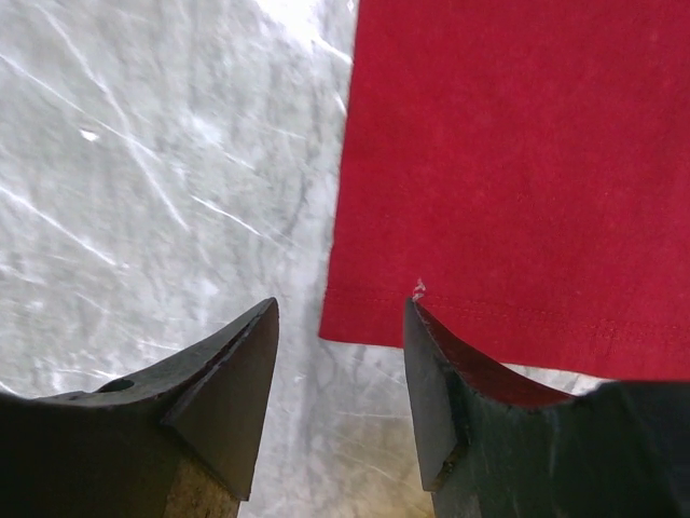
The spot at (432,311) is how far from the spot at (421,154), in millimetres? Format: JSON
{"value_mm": 64}
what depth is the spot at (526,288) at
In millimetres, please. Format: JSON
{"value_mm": 171}
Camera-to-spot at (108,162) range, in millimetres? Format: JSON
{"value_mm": 174}
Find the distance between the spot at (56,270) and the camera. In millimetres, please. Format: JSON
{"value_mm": 192}
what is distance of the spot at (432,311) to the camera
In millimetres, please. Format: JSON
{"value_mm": 177}
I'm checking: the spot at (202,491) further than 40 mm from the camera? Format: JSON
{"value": true}
